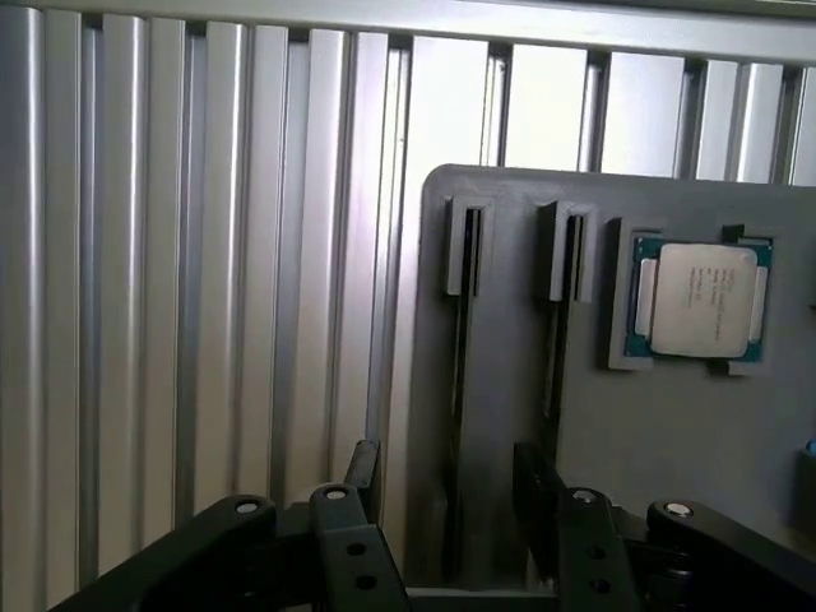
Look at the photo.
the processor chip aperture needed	5.2 cm.
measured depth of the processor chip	18.6 cm.
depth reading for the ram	19.8 cm.
